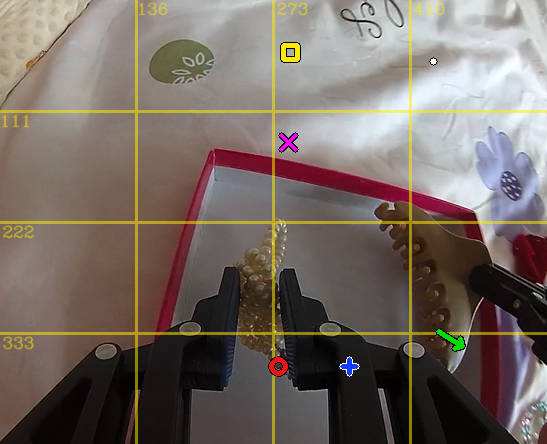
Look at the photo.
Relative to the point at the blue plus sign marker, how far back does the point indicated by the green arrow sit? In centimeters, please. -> 5.7 cm
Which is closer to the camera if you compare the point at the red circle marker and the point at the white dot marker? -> the point at the red circle marker
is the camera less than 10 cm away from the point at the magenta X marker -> nope
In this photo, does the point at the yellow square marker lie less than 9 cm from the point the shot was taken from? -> nope
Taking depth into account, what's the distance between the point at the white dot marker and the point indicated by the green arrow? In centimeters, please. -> 29.0 cm
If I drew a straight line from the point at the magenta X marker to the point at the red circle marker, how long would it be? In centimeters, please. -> 14.4 cm
